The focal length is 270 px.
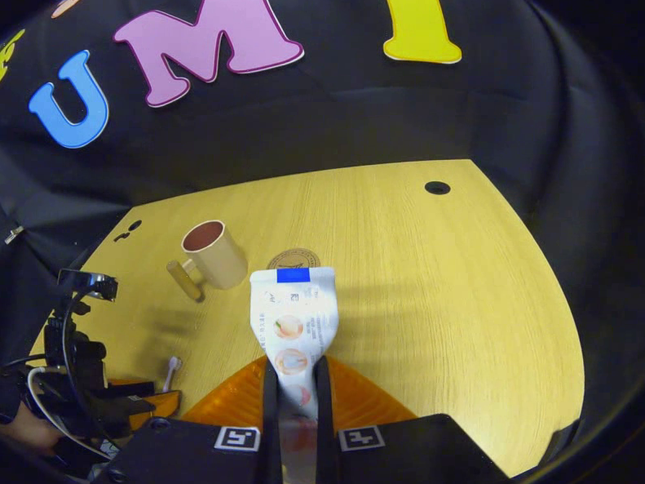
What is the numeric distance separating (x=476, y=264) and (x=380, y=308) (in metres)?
0.162

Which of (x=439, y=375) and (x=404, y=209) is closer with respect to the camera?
(x=439, y=375)

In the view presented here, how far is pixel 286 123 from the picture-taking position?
0.519 metres

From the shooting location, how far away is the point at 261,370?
12.0cm

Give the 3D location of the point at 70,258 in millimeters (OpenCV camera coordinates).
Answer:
(-1089, 77, 744)

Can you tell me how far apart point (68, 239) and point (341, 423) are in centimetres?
124.3

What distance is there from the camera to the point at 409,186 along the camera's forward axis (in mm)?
520

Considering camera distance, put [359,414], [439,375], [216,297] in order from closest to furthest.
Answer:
1. [359,414]
2. [439,375]
3. [216,297]

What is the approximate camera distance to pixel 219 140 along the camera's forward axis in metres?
0.547

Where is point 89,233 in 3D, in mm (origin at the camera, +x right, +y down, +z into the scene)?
(-932, -44, 746)

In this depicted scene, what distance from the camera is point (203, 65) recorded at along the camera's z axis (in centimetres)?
37.3

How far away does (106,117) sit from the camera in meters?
0.415

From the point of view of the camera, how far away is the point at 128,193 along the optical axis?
2.210 ft

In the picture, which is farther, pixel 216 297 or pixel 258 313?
pixel 216 297

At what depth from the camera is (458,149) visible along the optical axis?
0.552 meters

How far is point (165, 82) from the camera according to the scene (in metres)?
0.386

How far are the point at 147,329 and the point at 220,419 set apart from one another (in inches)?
15.63

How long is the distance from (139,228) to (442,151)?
877mm

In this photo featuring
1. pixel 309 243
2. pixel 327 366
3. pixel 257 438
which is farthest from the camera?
pixel 309 243

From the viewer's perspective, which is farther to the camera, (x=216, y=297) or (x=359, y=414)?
(x=216, y=297)

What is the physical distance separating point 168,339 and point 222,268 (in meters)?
0.161

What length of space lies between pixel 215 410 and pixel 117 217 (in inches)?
39.28

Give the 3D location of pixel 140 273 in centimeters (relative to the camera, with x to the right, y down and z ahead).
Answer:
(-40.7, 8.2, 48.3)
